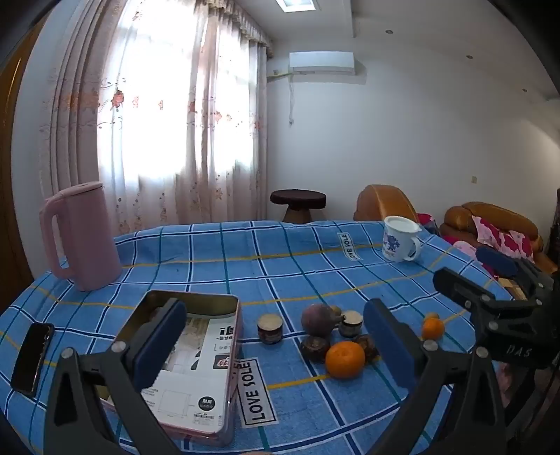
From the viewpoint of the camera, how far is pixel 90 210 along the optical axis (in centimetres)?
30.6

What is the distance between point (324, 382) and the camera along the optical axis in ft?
0.667

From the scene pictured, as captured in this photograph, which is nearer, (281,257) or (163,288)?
(163,288)

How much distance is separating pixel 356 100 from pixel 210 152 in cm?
185.9

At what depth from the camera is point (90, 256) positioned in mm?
316

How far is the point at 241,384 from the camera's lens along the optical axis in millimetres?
203

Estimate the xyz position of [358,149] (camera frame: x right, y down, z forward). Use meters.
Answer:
(1.009, -1.066, 2.253)

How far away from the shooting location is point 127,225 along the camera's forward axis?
37.40 inches

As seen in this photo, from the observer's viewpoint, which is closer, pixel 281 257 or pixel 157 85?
pixel 281 257

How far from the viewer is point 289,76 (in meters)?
2.149

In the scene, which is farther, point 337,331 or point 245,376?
point 337,331

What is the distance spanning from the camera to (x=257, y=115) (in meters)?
2.152

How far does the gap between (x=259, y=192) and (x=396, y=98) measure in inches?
83.03

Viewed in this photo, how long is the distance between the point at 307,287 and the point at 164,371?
0.929 ft

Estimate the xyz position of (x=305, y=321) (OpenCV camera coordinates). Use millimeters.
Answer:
(42, 107, 264)

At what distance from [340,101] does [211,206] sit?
6.433 ft

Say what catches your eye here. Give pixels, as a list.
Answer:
- pink kettle (82,238)
- black phone (33,357)
- open tin box (239,326)

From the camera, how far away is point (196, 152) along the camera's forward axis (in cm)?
137.3
